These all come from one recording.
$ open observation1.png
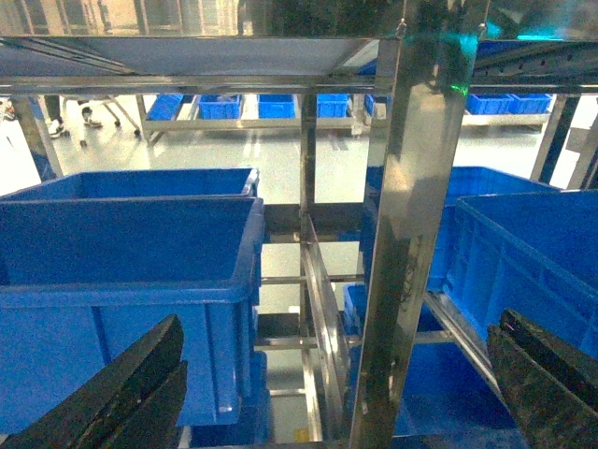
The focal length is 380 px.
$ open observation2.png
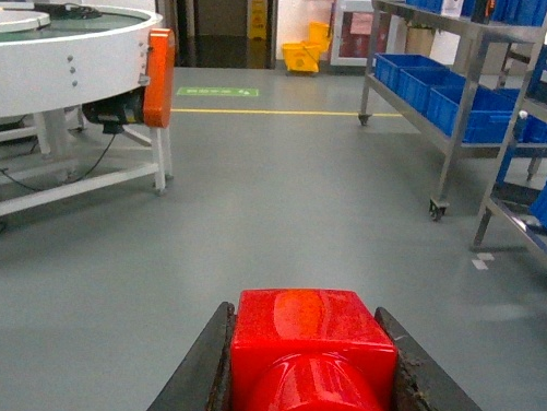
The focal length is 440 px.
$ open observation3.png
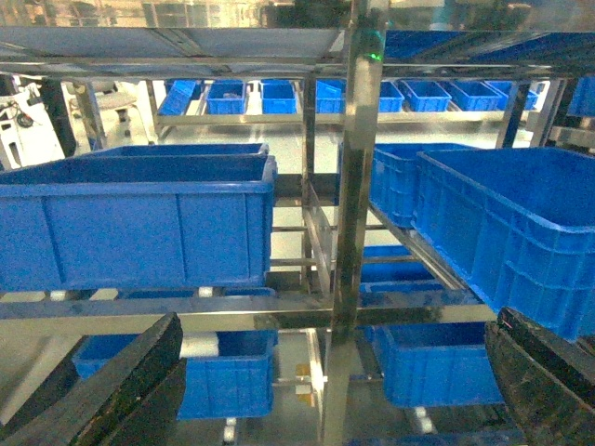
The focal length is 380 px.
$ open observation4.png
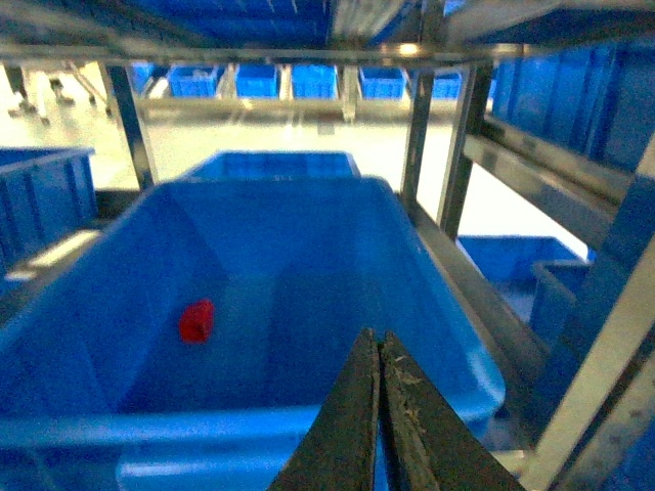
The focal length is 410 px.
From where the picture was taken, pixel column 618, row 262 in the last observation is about 11.4 inches away.
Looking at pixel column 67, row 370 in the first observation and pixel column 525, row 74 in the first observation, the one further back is pixel column 525, row 74 in the first observation.
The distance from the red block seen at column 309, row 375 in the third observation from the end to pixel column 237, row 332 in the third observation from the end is 0.6 inches.
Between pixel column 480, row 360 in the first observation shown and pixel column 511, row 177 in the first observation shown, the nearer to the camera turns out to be pixel column 480, row 360 in the first observation shown.
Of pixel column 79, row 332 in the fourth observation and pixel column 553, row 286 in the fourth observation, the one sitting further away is pixel column 553, row 286 in the fourth observation.
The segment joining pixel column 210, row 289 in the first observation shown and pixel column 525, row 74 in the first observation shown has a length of 17.4 inches.
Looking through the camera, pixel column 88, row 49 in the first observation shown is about 9.5 inches away.
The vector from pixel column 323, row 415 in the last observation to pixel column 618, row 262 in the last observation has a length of 11.8 inches.
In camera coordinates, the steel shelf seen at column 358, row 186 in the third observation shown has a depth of 18.6 inches.
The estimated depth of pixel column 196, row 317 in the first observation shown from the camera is 13.7 inches.
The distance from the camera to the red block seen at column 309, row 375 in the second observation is 2.9 inches.
